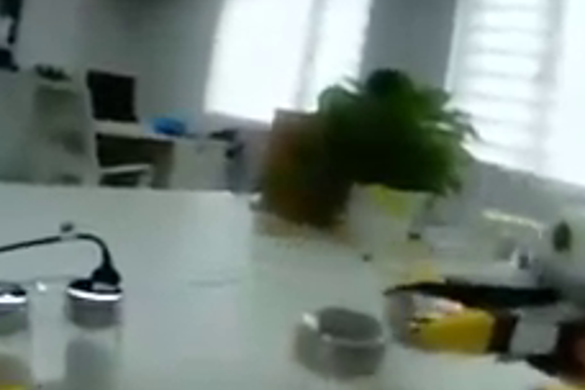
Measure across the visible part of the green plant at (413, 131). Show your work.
Physical size ≈ 34.2 cm
Edges: (317, 123), (473, 137)
Apparent size = √((473 - 317)² + (137 - 123)²) = 157 px
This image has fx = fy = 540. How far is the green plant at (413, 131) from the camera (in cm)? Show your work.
Depth = focal length × physical size / apparent size = 540 × 34.2 / 157 = 117.6 cm
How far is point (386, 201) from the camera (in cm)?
103.3
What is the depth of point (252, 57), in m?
4.125
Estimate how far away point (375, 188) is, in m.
1.059
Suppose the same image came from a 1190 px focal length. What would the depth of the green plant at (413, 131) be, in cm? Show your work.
Depth = focal length × physical size / apparent size = 1190 × 34.2 / 157 = 259.2 cm
